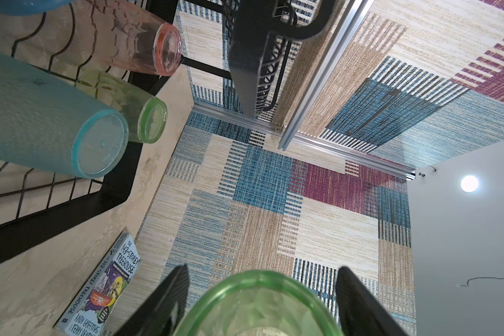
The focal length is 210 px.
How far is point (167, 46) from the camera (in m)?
0.284
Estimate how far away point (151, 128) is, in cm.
30.3
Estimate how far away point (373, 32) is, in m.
0.452
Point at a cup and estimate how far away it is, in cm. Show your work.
Position in the image: (41, 126)
Edge pixels: (25, 165), (54, 77)
Apparent span = √((54 - 25)² + (165 - 77)²) = 93 px
Physical span ≈ 6.7 cm
Depth = focal length × physical span / apparent span = 210 × 6.7 / 93 = 15.1 cm
